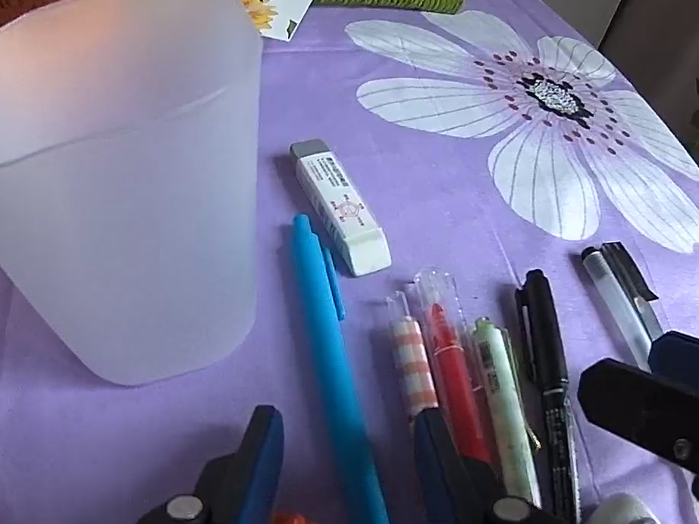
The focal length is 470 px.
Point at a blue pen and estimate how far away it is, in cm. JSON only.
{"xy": [312, 262], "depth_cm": 15.8}
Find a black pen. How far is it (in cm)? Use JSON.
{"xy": [535, 302], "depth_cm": 16.1}
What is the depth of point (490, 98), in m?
0.246
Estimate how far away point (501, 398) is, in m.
0.142
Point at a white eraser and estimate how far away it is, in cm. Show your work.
Pixel: (346, 217)
Endpoints: (319, 218), (359, 193)
Size in pixels = sqrt((359 - 319)^2 + (218 - 193)^2) = 47 px
True size ≈ 1.8 cm
Depth = focal length * true size / size in pixels = 470 * 1.8 / 47 = 18.0 cm
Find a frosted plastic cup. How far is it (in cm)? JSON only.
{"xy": [93, 138], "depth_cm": 5.6}
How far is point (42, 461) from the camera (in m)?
0.115
